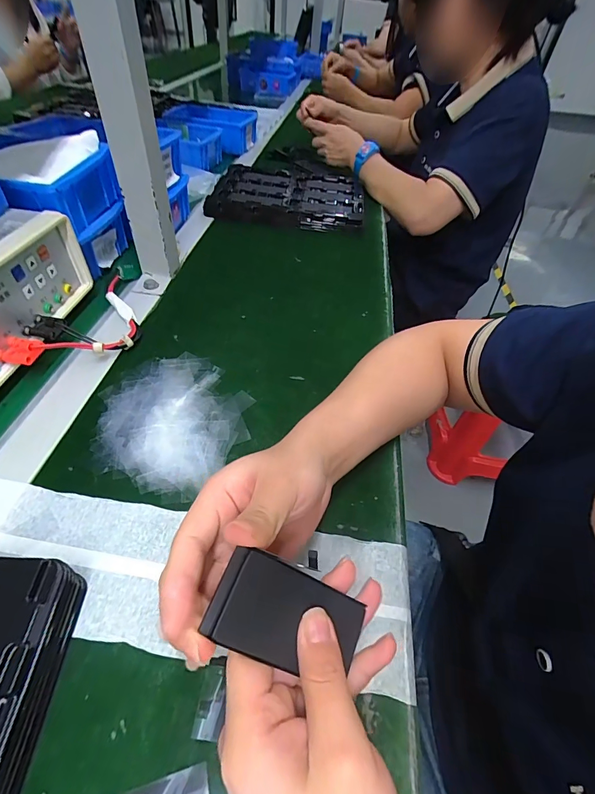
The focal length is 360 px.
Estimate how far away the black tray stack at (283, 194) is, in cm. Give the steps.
Endpoints: (205, 198), (364, 217)
Real size ~ 30.4 cm
Apparent size = sqrt((364 - 205)**2 + (217 - 198)**2) = 160 px
Depth = focal length * real size / apparent size = 360 * 30.4 / 160 = 68.4 cm
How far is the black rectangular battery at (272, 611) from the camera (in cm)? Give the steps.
Endpoints: (217, 588), (356, 646)
Real size ~ 6.9 cm
Apparent size = sqrt((356 - 217)**2 + (646 - 588)**2) = 151 px
Depth = focal length * real size / apparent size = 360 * 6.9 / 151 = 16.5 cm
